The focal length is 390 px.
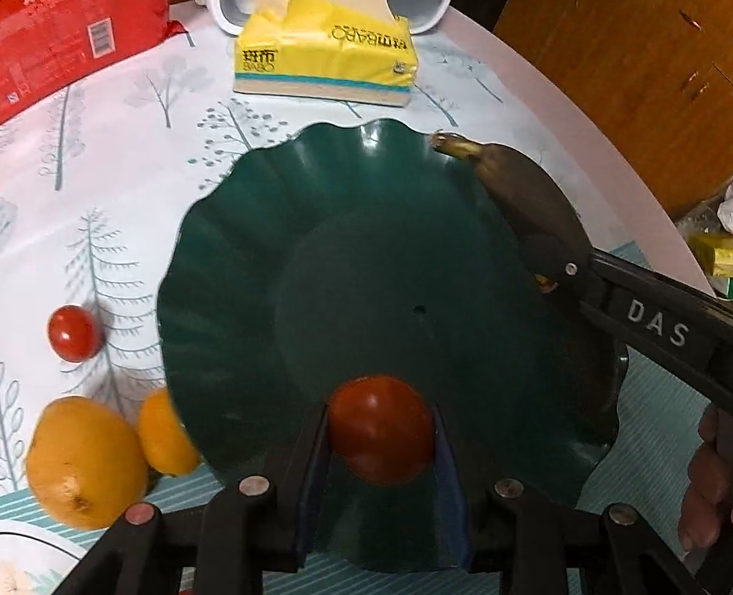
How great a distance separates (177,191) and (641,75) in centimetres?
172.8

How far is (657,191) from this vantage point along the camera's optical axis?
1.222 meters

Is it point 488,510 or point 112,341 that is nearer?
point 488,510

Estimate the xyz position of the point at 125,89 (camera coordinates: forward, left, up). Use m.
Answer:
(0.246, 0.205, 0.181)

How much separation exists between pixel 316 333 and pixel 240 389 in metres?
0.045

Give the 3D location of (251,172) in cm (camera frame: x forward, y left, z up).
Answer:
(19.0, 6.1, 6.6)

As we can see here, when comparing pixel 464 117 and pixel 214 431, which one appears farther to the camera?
pixel 464 117

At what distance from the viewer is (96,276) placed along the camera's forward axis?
0.172 meters

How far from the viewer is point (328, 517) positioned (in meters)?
0.129

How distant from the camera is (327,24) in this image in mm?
224

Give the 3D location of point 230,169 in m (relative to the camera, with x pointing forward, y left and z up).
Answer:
(0.185, 0.071, 0.068)

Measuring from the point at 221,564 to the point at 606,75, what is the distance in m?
1.871

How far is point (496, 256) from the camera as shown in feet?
0.710

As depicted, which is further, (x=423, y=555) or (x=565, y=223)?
(x=565, y=223)

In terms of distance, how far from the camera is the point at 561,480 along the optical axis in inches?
5.90

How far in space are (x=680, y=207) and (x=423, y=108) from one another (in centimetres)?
152.5

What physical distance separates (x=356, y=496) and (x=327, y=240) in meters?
0.127

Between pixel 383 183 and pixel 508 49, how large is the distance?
0.363 metres

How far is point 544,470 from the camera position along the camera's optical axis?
0.157 meters

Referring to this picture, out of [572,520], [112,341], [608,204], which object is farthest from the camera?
[608,204]

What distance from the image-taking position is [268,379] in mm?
159

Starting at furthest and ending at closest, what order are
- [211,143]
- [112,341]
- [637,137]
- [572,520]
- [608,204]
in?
1. [637,137]
2. [608,204]
3. [211,143]
4. [112,341]
5. [572,520]

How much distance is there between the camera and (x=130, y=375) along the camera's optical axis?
0.154m
